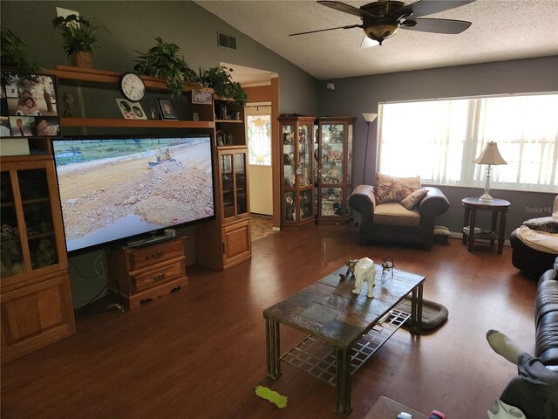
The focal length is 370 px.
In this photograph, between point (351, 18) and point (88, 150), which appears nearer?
point (88, 150)

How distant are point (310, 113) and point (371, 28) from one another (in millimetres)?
3901

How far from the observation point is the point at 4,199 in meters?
2.37

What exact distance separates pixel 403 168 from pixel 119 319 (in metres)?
4.32

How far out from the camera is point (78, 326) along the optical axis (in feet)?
9.50

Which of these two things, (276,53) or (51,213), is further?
(276,53)

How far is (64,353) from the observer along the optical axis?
255cm

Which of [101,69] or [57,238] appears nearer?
[57,238]

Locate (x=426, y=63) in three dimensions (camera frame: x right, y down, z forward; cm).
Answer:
(193, -191, 482)

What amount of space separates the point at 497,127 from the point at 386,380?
3880 mm

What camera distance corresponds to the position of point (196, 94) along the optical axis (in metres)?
3.47

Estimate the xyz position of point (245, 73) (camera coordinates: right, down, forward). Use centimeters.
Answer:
(-47, -191, 519)

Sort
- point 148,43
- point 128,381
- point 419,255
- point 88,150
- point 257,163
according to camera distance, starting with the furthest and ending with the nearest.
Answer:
1. point 257,163
2. point 419,255
3. point 148,43
4. point 88,150
5. point 128,381

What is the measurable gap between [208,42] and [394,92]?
9.21 ft

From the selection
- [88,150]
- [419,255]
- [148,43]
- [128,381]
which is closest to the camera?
[128,381]

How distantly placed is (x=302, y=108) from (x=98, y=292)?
3971 millimetres

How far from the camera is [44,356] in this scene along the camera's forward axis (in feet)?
8.25

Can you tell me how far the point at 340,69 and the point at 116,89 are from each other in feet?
11.0

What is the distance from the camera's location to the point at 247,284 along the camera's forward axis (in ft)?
12.0

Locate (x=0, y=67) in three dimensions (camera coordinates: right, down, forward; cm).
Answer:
(-166, -84, 219)

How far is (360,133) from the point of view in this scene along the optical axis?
5801 mm

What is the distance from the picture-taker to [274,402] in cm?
204

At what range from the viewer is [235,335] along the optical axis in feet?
8.96
